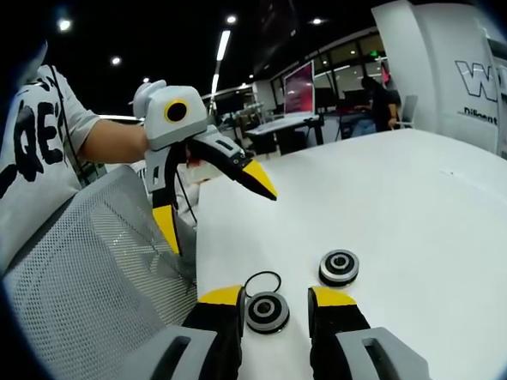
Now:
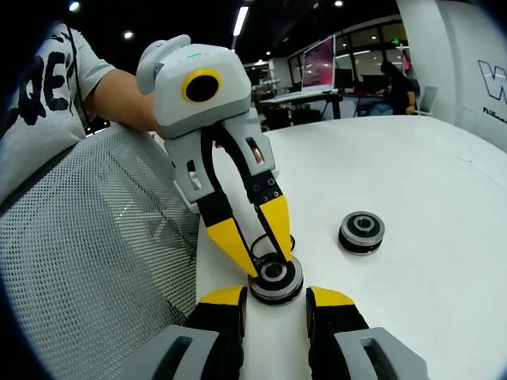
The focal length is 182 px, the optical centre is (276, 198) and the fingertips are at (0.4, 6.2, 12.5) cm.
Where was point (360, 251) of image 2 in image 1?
[339, 285]
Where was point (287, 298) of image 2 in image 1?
[277, 328]
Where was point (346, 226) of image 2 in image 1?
[324, 265]
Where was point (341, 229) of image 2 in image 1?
[320, 268]
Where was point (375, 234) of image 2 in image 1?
[351, 269]
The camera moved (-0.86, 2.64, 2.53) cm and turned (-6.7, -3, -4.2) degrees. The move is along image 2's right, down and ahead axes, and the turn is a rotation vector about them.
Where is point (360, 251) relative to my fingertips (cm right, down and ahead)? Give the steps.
Same point in image 1: (339, 285)
Lens distortion: too large to triangulate
Estimated depth ≈ 14.1 cm
Right of the camera ≈ 7.3 cm
Down from the camera ≈ 4.6 cm
Offset = (right, down, depth) - fingertips = (7.3, 4.6, 14.1) - (0.4, 6.2, 12.5) = (6.9, -1.6, 1.6) cm
Between the fingers? no
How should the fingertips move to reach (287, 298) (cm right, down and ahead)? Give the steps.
Same point in image 1: (277, 328)
Lens distortion: too large to triangulate
Estimated depth ≈ 11.6 cm
Right of the camera ≈ 0.8 cm
Down from the camera ≈ 7.2 cm
Offset = (right, down, depth) - fingertips = (0.8, 7.2, 11.6) - (0.4, 6.2, 12.5) = (0.4, 1.0, -0.9) cm
Between the fingers? yes
